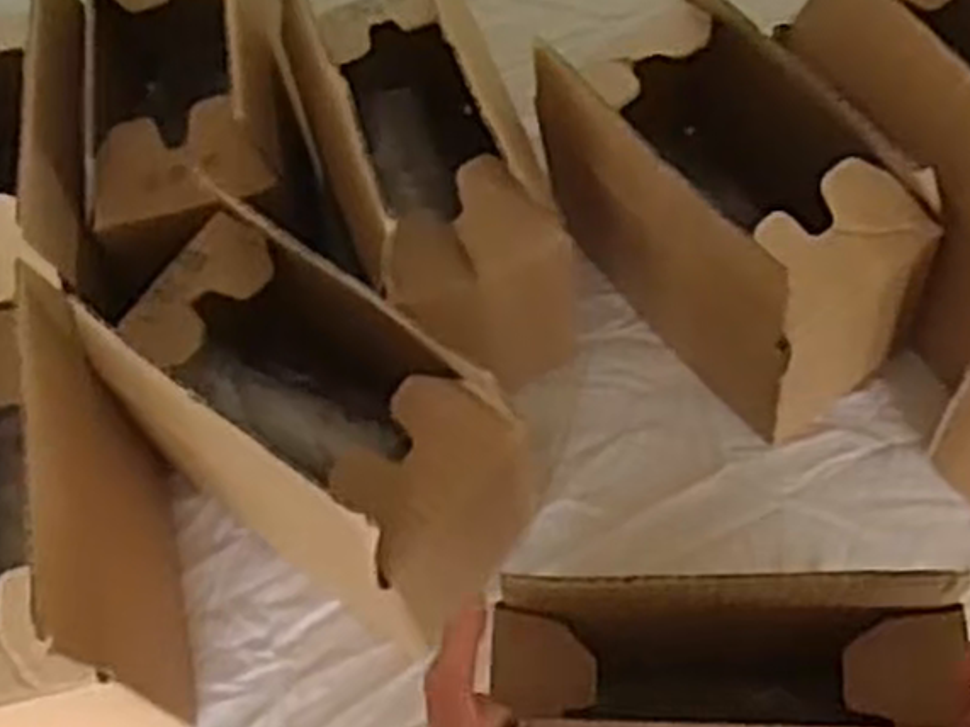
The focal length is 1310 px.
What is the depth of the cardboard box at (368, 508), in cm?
59.5
